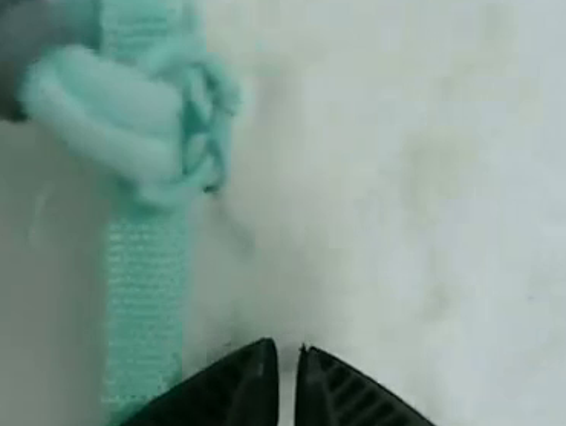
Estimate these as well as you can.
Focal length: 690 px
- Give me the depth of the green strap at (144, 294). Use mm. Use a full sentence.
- From the viewpoint of this photo, the green strap at (144, 294) is 129 mm away.
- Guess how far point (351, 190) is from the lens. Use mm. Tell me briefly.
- The camera is separated from point (351, 190) by 141 mm.
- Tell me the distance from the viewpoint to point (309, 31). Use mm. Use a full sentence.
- Seen from the camera, point (309, 31) lies at a depth of 137 mm.
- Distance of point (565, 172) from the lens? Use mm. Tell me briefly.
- The camera is separated from point (565, 172) by 139 mm.
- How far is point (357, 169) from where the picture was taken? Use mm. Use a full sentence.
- The distance between the camera and point (357, 169) comes out to 140 mm.
